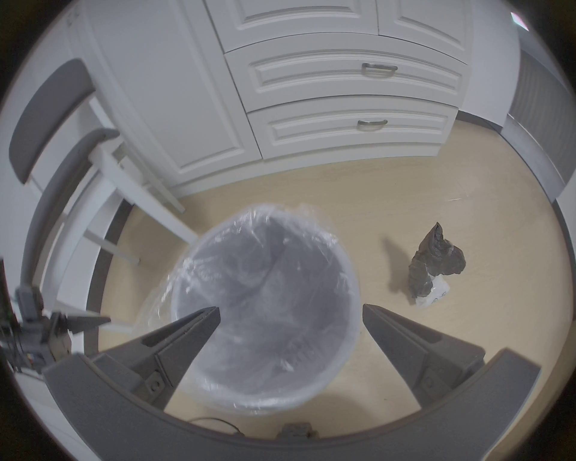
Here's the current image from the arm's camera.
[INFO] further back: the spot at pixel (x=161, y=210) or the spot at pixel (x=231, y=155): spot at pixel (x=231, y=155)
[INFO] the spot at pixel (x=331, y=260) range from camera (mm): 163
[INFO] the spot at pixel (x=232, y=149) range from camera (mm): 495
[INFO] farther from lens, the spot at pixel (x=358, y=314) or the spot at pixel (x=316, y=93): spot at pixel (x=316, y=93)
